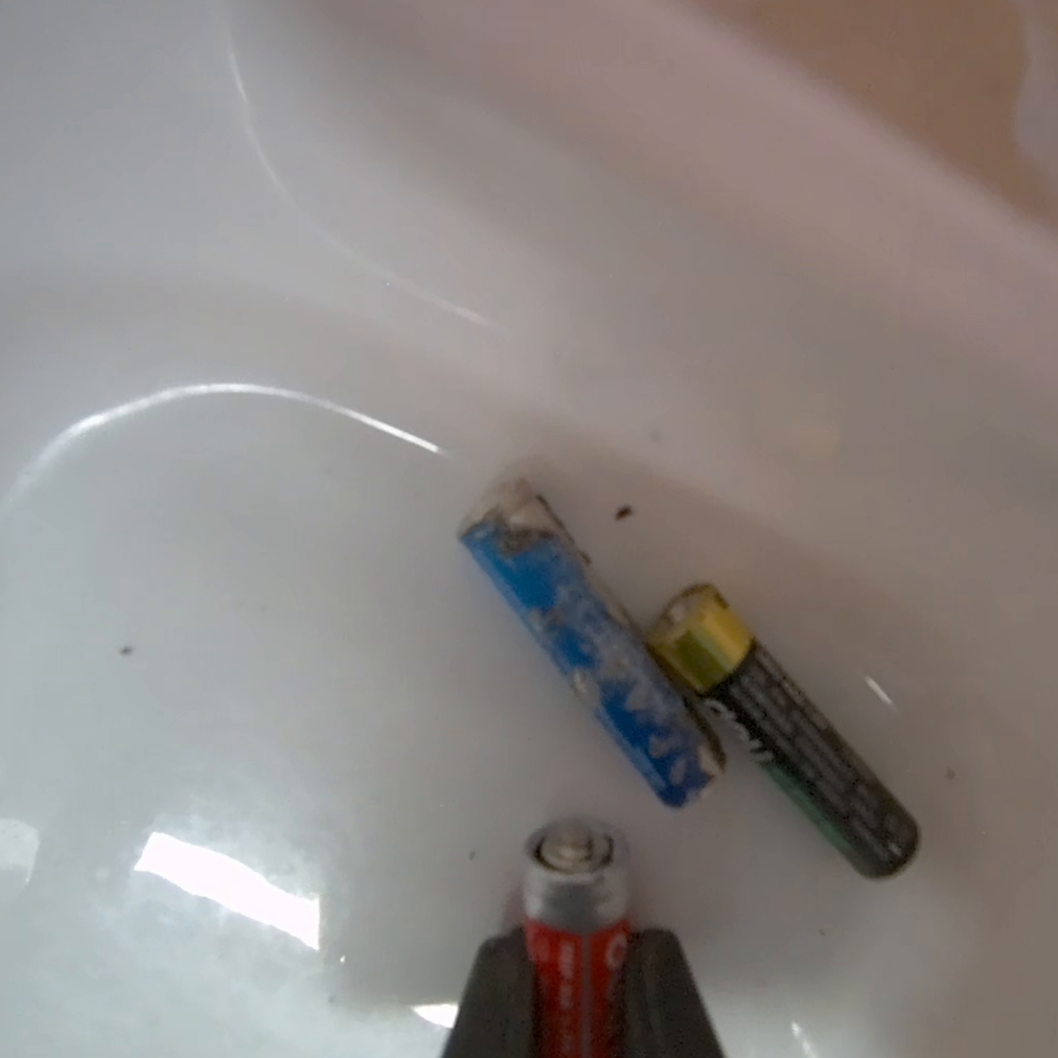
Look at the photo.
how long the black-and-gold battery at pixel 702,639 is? around 4.5 centimetres
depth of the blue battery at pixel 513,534 around 7.8 centimetres
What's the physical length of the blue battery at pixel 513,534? around 4.2 centimetres
